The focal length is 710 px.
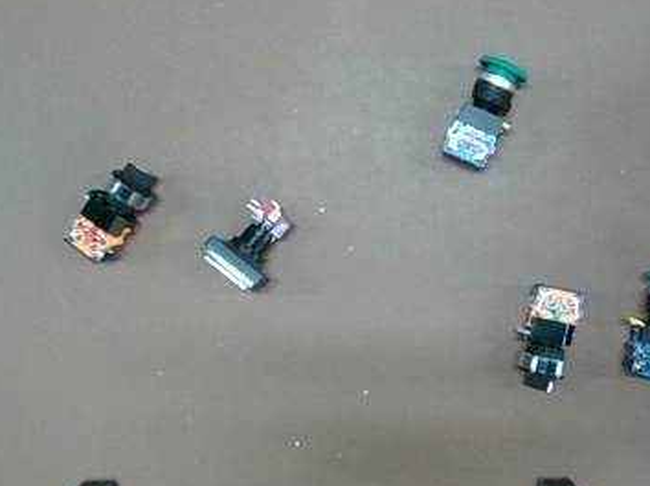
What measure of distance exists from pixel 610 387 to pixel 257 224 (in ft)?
0.970

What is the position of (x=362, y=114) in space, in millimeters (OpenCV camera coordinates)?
(30, -99, 549)

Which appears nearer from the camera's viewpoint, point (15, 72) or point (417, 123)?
point (417, 123)

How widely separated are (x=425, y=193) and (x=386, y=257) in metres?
0.058

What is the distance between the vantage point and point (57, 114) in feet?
1.904

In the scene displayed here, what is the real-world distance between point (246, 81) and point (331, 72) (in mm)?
66

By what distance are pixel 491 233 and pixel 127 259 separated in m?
0.285

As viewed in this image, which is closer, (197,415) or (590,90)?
(590,90)

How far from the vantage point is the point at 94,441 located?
0.578m

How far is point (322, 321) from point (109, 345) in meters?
0.171

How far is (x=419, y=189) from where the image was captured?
1.785 ft

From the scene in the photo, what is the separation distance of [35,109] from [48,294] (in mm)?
148

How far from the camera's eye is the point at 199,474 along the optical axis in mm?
567

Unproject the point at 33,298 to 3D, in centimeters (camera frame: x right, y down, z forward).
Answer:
(-23.2, 4.4, 58.3)

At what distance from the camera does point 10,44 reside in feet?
1.920

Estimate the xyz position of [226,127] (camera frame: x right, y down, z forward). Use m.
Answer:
(-0.076, -0.090, 0.562)

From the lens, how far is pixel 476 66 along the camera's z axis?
0.538m

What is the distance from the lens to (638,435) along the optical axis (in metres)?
0.525

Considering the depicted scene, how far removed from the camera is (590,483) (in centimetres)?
52.9

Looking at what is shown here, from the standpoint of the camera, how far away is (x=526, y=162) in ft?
1.751

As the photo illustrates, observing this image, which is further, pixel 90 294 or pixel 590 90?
pixel 90 294
